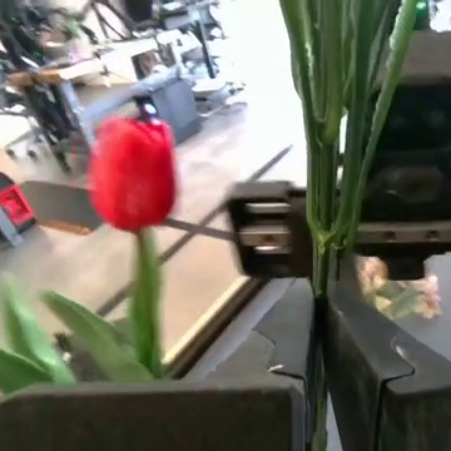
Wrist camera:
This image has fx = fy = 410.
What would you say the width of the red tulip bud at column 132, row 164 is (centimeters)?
3.3 cm.

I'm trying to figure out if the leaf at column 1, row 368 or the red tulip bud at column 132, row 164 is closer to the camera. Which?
The red tulip bud.

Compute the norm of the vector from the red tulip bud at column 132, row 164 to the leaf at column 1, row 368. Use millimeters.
115 mm.

